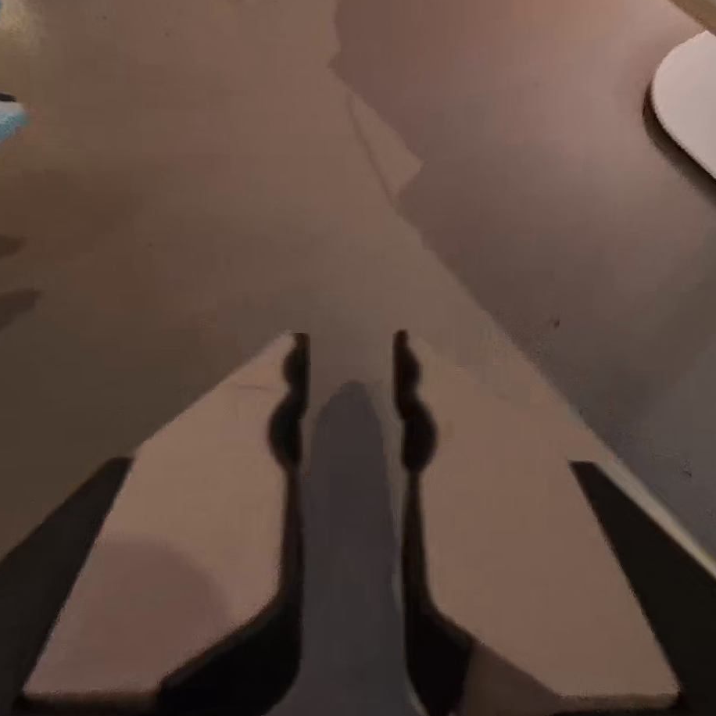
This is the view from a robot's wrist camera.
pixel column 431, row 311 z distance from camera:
7.5 in
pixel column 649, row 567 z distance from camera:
3.0 in
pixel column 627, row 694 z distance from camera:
2.4 in
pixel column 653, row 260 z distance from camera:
7.7 in
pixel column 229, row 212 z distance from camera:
8.1 in
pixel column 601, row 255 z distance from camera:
7.7 in
